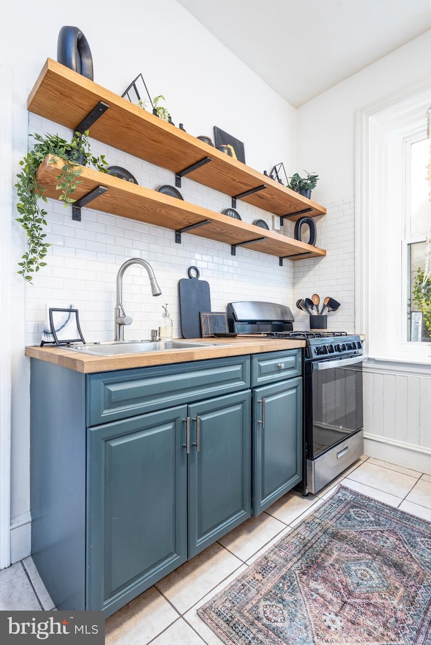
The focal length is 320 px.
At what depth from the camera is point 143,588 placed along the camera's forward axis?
1.17 metres

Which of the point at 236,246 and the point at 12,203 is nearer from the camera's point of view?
the point at 12,203

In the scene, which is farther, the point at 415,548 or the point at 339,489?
the point at 339,489

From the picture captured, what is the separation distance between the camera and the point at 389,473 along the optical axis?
232cm

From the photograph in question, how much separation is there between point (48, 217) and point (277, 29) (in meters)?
2.23

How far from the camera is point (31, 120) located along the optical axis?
5.00ft

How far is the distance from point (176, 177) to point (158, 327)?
3.37ft

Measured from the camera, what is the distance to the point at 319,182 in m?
3.04

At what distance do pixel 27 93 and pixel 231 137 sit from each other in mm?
1474

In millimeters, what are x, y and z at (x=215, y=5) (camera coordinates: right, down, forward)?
(-2, -2174, 2205)

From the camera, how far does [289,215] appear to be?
3051 mm

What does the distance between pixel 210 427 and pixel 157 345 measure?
0.62 meters

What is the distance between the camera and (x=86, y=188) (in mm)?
1506

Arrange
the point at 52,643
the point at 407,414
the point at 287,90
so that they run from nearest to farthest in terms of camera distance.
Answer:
the point at 52,643, the point at 407,414, the point at 287,90

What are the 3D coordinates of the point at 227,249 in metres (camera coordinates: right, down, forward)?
(0.10, -0.58, 2.57)

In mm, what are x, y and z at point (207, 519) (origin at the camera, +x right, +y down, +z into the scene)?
(-37, 857, 1398)

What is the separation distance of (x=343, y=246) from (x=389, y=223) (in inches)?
15.5

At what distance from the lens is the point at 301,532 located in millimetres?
1654

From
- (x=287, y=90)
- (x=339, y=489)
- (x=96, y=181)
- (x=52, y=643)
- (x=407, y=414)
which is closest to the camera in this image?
(x=52, y=643)

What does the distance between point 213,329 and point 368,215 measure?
1648mm

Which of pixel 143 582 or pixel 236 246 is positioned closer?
pixel 143 582

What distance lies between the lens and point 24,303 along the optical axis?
1.50m

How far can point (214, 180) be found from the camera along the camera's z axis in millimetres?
2291
